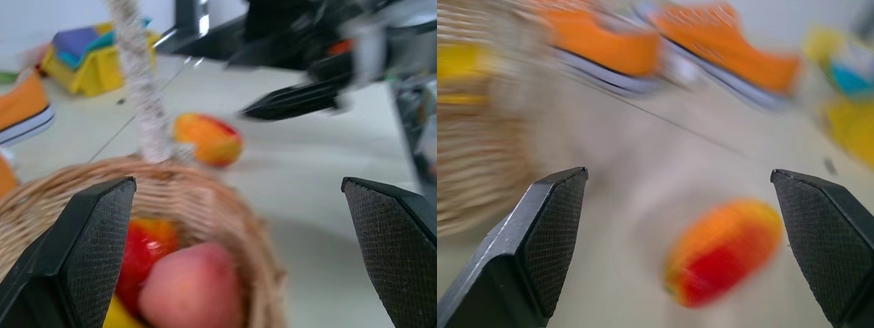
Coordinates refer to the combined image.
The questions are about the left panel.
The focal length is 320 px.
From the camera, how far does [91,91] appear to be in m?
0.53

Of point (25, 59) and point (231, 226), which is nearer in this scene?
point (231, 226)

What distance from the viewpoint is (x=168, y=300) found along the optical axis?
18.7 cm

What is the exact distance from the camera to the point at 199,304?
179mm

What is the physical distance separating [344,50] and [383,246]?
210 mm

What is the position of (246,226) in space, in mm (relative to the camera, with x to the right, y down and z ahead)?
(17, 37, 186)

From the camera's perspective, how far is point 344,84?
250 millimetres

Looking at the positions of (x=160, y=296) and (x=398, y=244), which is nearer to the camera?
(x=398, y=244)

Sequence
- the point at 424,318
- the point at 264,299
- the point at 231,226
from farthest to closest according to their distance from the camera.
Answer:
the point at 231,226 → the point at 264,299 → the point at 424,318

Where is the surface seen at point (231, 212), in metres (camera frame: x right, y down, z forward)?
(0.008, 0.031, 0.200)

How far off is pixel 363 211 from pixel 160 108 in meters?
0.15

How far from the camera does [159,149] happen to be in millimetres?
220

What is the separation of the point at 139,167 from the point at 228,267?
0.316ft

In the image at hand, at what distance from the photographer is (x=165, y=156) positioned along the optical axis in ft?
0.73

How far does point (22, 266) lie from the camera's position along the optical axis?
5.8 centimetres

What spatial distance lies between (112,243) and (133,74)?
126 millimetres

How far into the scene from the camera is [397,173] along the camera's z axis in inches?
15.39
